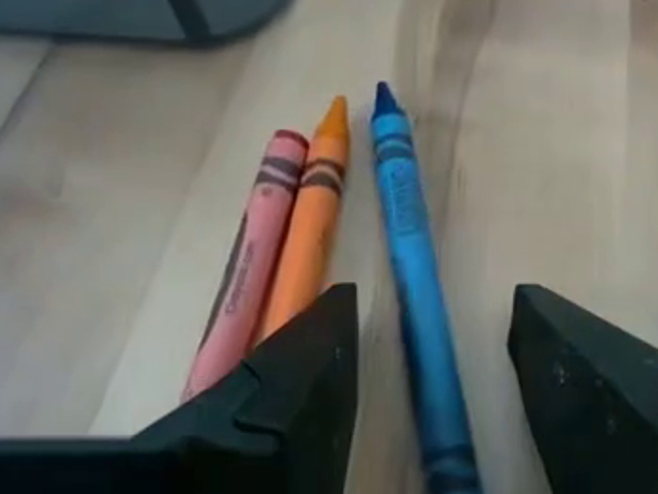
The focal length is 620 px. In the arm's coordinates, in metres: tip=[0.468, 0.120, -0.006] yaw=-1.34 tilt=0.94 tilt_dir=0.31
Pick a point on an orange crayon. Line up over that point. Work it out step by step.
Orange crayon: pixel (315, 208)
Going straight down, the gripper lands at: (440, 311)
Gap right in the image ≈ -0.022 m
Gap up in the image ≈ 0.019 m
Image right, in the arm's axes = (cos(yaw), sin(yaw)) = (cos(-1.34), sin(-1.34)) = (0.229, -0.973)
Image up, in the arm's axes = (-sin(yaw), cos(yaw)) = (0.973, 0.229)
Move = gap right × image right + gap up × image up = -0.022 × (0.229, -0.973) + 0.019 × (0.973, 0.229) = (0.013, 0.026) m
Goal = tip + move = (0.468, 0.120) + (0.013, 0.026) = (0.481, 0.146) m
Length of the move = √(0.013² + 0.026²) = 0.029 m
Lined up before moving (within 0.02 m)? 0.029 ≥ 0.02, so no
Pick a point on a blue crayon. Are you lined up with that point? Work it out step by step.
Blue crayon: pixel (447, 452)
Going straight down, the gripper lands at: (440, 311)
Gap right in the image ≈ -0.001 m
Gap up in the image ≈ -0.025 m
Image right, in the arm's axes = (cos(yaw), sin(yaw)) = (cos(-1.34), sin(-1.34)) = (0.229, -0.973)
Image up, in the arm's axes = (-sin(yaw), cos(yaw)) = (0.973, 0.229)
Move = gap right × image right + gap up × image up = -0.001 × (0.229, -0.973) + (-0.025) × (0.973, 0.229) = (-0.025, -0.005) m
Goal = tip + move = (0.468, 0.120) + (-0.025, -0.005) = (0.443, 0.115) m
Length of the move = √((-0.025)² + (-0.005)²) = 0.025 m
Lined up (within 0.02 m)? 0.025 ≥ 0.02, so no
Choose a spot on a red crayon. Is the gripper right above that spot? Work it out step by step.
Red crayon: pixel (269, 206)
Going straight down, the gripper lands at: (440, 311)
Gap right in the image ≈ -0.031 m
Gap up in the image ≈ 0.020 m
Image right, in the arm's axes = (cos(yaw), sin(yaw)) = (cos(-1.34), sin(-1.34)) = (0.229, -0.973)
Image up, in the arm's axes = (-sin(yaw), cos(yaw)) = (0.973, 0.229)
Move = gap right × image right + gap up × image up = -0.031 × (0.229, -0.973) + 0.020 × (0.973, 0.229) = (0.012, 0.035) m
Goal = tip + move = (0.468, 0.120) + (0.012, 0.035) = (0.480, 0.155) m
Length of the move = √(0.012² + 0.035²) = 0.037 m
Lined up (within 0.02 m)? 0.037 ≥ 0.02, so no
